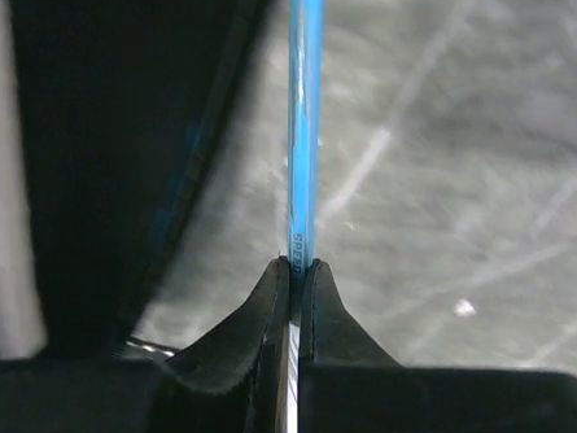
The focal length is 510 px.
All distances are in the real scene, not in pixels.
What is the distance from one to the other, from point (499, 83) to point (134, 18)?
0.140 metres

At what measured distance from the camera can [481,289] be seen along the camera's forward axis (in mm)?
231

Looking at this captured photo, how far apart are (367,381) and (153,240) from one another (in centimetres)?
19.7

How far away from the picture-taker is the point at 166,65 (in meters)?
0.204

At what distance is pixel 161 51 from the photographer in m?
0.202

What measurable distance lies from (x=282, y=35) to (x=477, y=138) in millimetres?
85

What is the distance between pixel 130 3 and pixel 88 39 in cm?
2.1

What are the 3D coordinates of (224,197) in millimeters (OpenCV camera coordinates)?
(-29, -9, 239)

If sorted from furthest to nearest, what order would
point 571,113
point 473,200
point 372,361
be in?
point 473,200 → point 571,113 → point 372,361

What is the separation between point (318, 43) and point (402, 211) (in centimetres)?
12.4

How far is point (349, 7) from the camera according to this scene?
0.181 m

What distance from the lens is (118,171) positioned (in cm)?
21.4

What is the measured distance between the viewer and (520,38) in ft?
0.565

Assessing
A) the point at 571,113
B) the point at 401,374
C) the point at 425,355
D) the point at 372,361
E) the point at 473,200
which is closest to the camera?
the point at 401,374

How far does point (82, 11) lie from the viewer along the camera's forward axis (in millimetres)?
193

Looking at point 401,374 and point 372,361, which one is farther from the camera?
point 372,361

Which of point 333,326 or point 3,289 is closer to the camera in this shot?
point 333,326

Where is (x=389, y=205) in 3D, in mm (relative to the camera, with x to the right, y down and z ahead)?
(44, -5, 220)

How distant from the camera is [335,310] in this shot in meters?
0.102

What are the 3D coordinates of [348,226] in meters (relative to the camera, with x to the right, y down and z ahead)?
(0.027, 0.004, 0.231)

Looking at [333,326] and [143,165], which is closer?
[333,326]

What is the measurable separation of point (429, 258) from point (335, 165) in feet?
0.203

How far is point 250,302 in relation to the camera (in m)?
0.108
